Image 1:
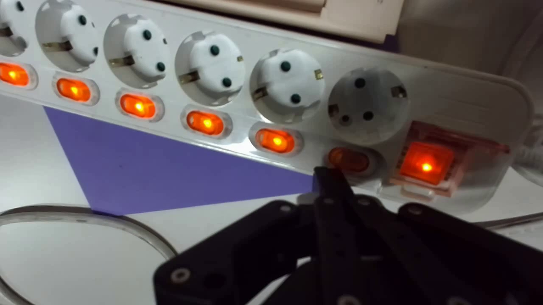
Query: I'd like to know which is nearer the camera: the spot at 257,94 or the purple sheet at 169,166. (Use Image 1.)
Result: the spot at 257,94
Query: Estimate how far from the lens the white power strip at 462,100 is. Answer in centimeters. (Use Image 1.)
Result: 14.8 cm
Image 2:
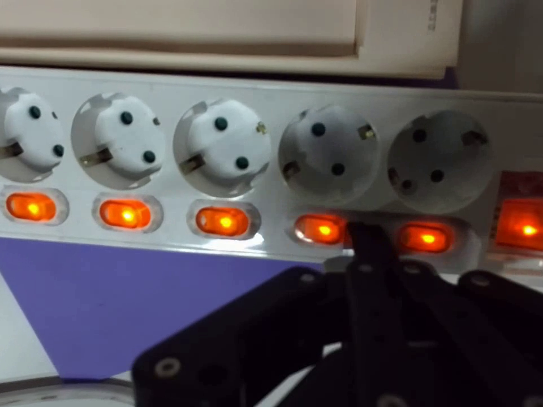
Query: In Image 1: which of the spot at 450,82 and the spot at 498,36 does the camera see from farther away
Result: the spot at 498,36
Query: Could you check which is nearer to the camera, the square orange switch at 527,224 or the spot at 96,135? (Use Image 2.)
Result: the square orange switch at 527,224
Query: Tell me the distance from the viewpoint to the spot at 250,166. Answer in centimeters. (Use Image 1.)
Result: 22.7 cm
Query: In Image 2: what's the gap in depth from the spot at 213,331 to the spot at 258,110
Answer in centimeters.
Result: 6.3 cm
